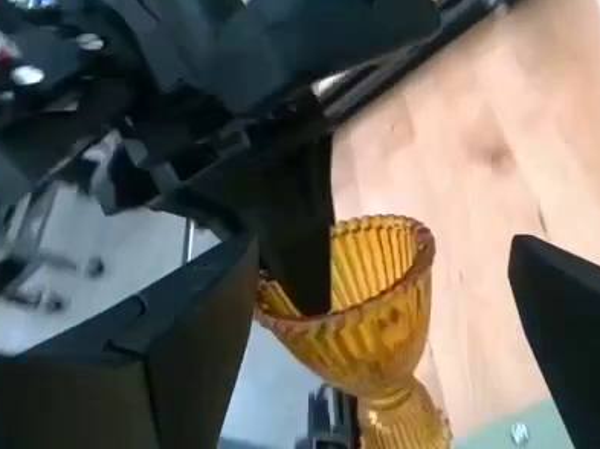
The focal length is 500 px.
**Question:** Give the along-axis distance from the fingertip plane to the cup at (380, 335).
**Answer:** 44 mm

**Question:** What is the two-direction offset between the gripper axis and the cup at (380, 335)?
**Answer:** right: 2 mm, then down: 58 mm

